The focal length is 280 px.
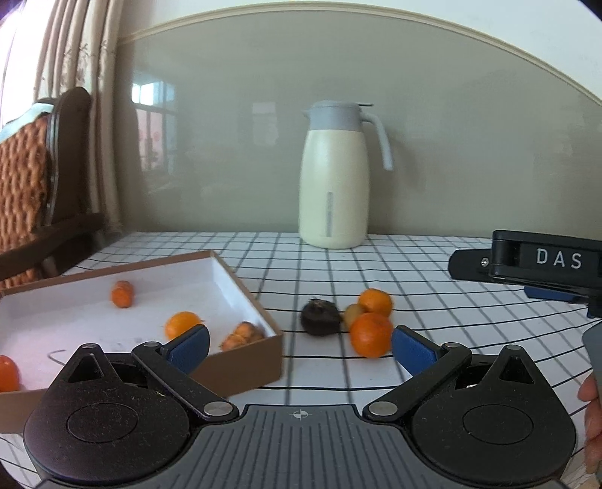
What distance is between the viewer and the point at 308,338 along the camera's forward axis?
26.9cm

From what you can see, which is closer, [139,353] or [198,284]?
[139,353]

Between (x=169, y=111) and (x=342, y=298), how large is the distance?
58.6cm

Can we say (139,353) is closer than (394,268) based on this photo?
Yes

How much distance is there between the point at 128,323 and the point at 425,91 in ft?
2.351

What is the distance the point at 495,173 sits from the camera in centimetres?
57.0

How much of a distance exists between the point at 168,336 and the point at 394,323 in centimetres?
23.2

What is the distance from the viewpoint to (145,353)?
0.271 feet

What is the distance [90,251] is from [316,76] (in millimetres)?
685

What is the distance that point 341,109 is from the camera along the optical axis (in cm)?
43.7

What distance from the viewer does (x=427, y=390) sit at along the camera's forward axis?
6.6 centimetres

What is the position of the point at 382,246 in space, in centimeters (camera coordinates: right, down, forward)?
(16.2, -2.7, 53.4)

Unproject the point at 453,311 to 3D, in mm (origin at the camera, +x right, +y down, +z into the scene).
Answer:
(190, 64, 305)

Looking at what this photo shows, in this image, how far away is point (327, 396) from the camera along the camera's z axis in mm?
196

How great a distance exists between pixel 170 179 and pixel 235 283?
18.20 inches

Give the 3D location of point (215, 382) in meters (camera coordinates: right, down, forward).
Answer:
(-0.060, 0.088, 0.181)

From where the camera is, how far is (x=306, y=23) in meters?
0.477

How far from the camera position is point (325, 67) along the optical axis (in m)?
0.516

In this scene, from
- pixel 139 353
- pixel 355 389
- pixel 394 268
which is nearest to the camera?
pixel 139 353

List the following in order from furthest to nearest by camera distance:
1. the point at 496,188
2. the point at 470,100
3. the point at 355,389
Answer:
the point at 496,188
the point at 470,100
the point at 355,389

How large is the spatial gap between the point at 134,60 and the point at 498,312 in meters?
0.937

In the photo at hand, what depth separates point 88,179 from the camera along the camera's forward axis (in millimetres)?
547
